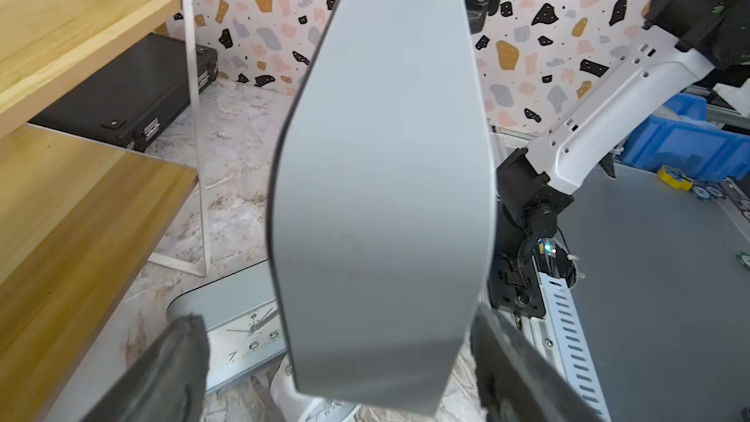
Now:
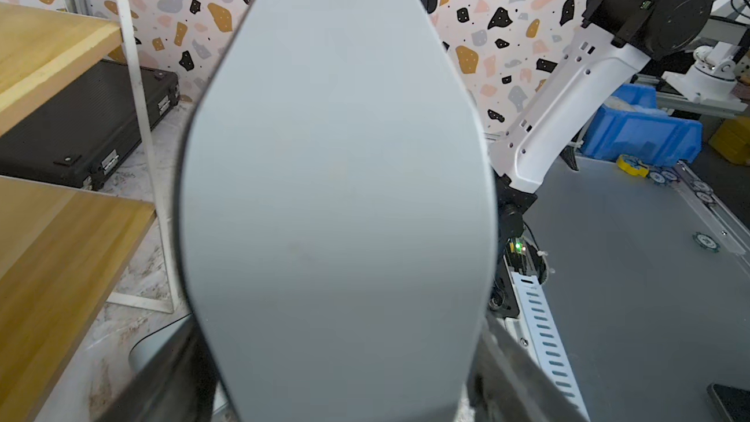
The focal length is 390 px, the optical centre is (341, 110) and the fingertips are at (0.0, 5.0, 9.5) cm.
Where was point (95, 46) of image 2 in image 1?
[158, 10]
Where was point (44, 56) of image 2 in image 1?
[114, 15]
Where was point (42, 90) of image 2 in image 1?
[112, 47]
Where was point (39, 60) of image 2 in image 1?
[109, 19]
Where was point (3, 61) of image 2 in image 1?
[78, 17]
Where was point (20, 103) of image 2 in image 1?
[94, 57]
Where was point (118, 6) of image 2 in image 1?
out of view
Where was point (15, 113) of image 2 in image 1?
[89, 65]
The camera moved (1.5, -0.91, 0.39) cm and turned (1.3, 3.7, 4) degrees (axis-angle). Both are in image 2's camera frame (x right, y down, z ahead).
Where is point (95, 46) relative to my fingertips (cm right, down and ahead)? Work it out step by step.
In image 1: (158, 10)
Lens distortion: small
With the camera's turn undone = (158, 10) rotated by (-1.3, -3.7, -4) degrees = (121, 30)
Shift in x = 121 - 95 = 26 px
Pixels from centre = 121 - 341 = -220 px
Depth = (focal length · move right - pixels from centre · move ahead) / shift = (390 · 1.5 - (-220) · 0.39) / 26 = (585 - (-85.8)) / 26 = 670.8 / 26 = 25.8 cm
Right of the camera ≈ -16.3 cm
Down from the camera ≈ -4.0 cm
From the fingertips = (right, down, depth) - fingertips = (-16.3, -4.0, 25.8) - (0.0, 5.0, 9.5) = (-16.3, -9.0, 16.3) cm
If I closed now, would that point be between the fingertips? no
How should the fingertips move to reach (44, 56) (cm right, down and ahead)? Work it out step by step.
In image 1: (114, 15)
Lens distortion: small
With the camera's turn undone = (114, 15) rotated by (-1.3, -3.7, -4) degrees = (74, 38)
Shift in x = 74 - 44 = 30 px
Pixels from centre = 74 - 341 = -267 px
Depth = (focal length · move right - pixels from centre · move ahead) / shift = (390 · 1.5 - (-267) · 0.39) / 30 = (585 - (-104.13)) / 30 = 689.13 / 30 = 23.0 cm
Right of the camera ≈ -17.5 cm
Down from the camera ≈ -3.0 cm
From the fingertips = (right, down, depth) - fingertips = (-17.5, -3.0, 23.0) - (0.0, 5.0, 9.5) = (-17.5, -8.0, 13.5) cm
If I closed now, would that point be between the fingertips? no
